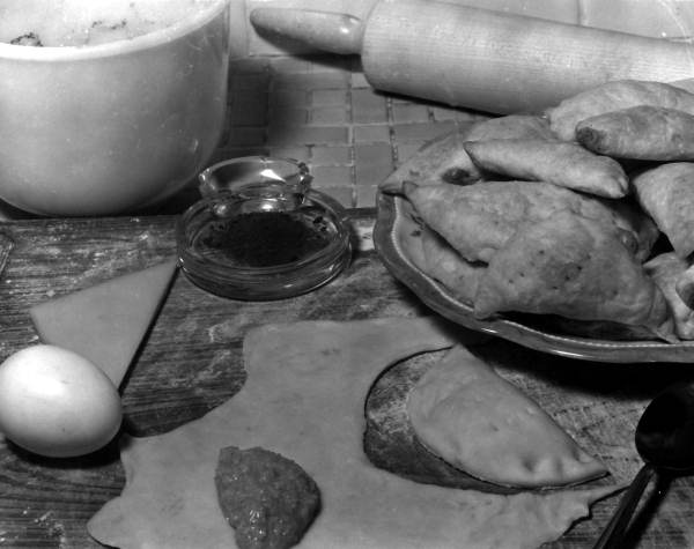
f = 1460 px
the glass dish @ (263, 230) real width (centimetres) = 10.4
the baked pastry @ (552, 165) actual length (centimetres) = 8.6
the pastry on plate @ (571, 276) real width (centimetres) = 5.0
